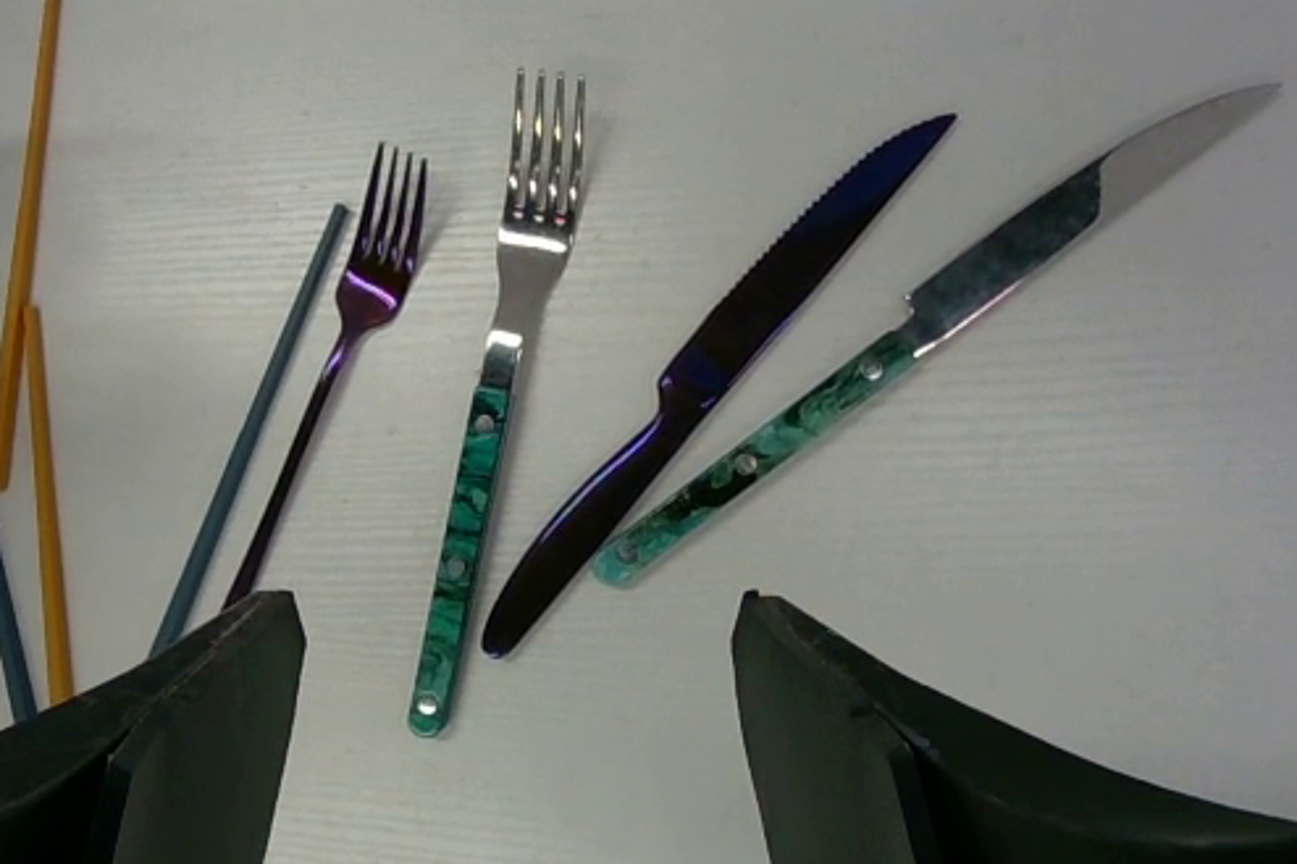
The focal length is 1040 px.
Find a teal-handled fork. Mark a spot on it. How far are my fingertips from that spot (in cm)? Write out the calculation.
Where the fingertips would meet: at (511, 616), depth ≈ 14.9 cm
Teal-handled fork: at (547, 172), depth ≈ 33.3 cm
Forward = object depth - fingertip depth = 33.3 - 14.9 = 18.4 cm
Right of the fingertips ≈ 1.2 cm
Down from the fingertips ≈ -11.7 cm
Distance = sqrt(forward^2 + right^2 + down^2) = sqrt(18.4^2 + 1.2^2 + (-11.7)^2) = 21.8 cm
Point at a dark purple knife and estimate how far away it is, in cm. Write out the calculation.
Location: (796, 263)
Opposite edges: (484, 633), (906, 130)
Apparent size = sqrt((906 - 484)^2 + (633 - 130)^2) = 657 px
True size ≈ 20.0 cm
Distance = focal length * true size / apparent size = 1040 * 20.0 / 657 = 31.7 cm
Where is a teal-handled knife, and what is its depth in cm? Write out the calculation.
Location: (1130, 172)
Opposite edges: (594, 569), (1231, 91)
Apparent size = sqrt((1231 - 594)^2 + (569 - 91)^2) = 796 px
True size ≈ 22.5 cm
Distance = focal length * true size / apparent size = 1040 * 22.5 / 796 = 29.4 cm
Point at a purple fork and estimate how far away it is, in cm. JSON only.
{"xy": [382, 263], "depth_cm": 34.4}
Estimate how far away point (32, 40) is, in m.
0.382
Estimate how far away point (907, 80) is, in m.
0.307
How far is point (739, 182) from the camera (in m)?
0.319
